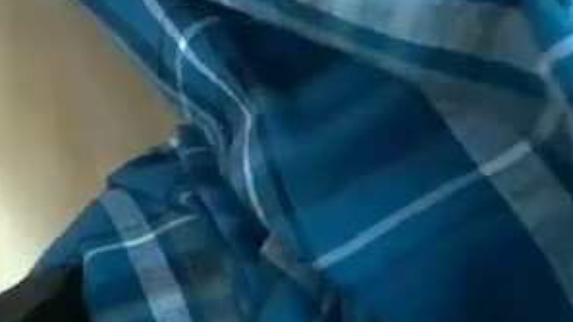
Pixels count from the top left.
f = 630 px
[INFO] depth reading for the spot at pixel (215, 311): 0.093 m
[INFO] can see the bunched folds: yes
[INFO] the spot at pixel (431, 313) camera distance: 0.075 m
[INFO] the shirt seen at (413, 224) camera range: 0.076 m
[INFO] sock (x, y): not found
